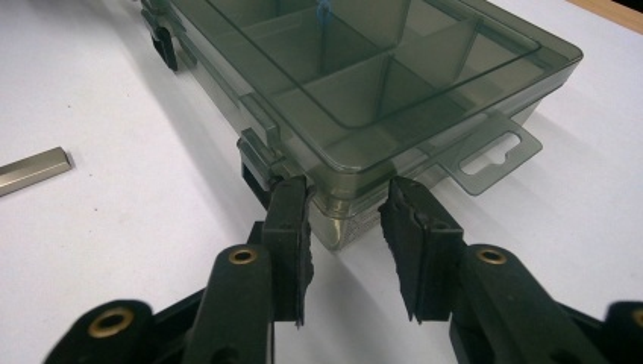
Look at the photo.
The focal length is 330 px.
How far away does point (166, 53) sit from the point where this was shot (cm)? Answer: 18.2 cm
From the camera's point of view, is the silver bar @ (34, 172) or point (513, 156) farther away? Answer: the silver bar @ (34, 172)
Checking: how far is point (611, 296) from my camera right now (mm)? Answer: 126 mm
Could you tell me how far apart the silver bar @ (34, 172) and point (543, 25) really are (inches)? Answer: 13.1 in
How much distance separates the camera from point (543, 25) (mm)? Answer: 250 mm
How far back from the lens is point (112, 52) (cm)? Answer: 20.4 cm
